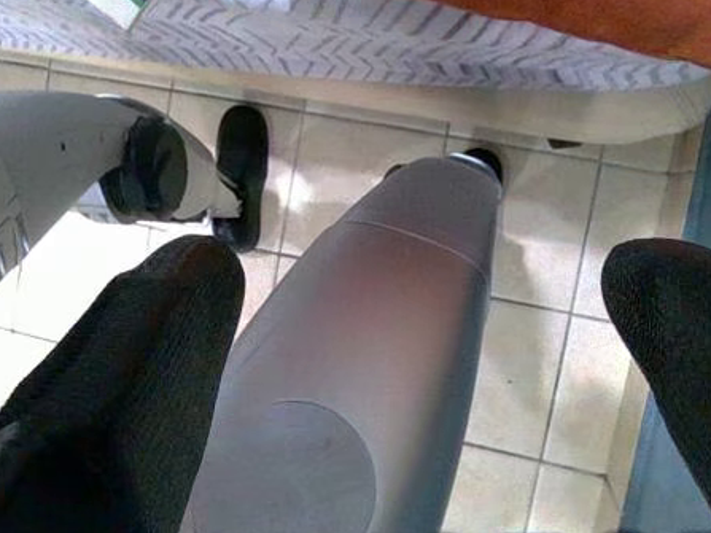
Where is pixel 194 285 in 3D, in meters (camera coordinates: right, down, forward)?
(-0.021, 0.002, 0.086)

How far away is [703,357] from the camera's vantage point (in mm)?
79

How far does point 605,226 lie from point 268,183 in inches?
15.97

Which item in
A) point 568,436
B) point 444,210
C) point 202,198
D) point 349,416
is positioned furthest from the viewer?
point 568,436

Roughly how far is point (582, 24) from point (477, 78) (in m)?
0.205

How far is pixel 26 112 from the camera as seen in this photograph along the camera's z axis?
378mm

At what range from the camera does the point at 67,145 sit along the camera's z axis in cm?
39.6

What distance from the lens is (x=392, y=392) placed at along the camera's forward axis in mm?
193

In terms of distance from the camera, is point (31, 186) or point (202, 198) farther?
point (202, 198)

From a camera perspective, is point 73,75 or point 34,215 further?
point 73,75

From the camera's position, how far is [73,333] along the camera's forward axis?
0.073 m

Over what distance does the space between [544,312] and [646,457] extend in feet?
0.606

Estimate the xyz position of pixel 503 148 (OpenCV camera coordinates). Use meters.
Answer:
(0.172, -0.136, 0.730)

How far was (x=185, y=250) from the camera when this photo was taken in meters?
0.095

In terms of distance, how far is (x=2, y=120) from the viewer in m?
0.350

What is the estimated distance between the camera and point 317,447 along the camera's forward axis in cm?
17.9

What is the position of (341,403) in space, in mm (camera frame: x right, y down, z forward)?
(-4, 38, 185)

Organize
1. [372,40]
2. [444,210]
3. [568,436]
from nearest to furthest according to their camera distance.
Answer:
[444,210]
[372,40]
[568,436]

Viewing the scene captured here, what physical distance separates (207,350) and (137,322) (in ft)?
0.053

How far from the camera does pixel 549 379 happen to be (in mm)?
763

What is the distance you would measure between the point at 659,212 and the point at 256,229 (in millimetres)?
468

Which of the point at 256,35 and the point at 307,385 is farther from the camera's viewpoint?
the point at 256,35

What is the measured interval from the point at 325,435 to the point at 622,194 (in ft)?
2.054
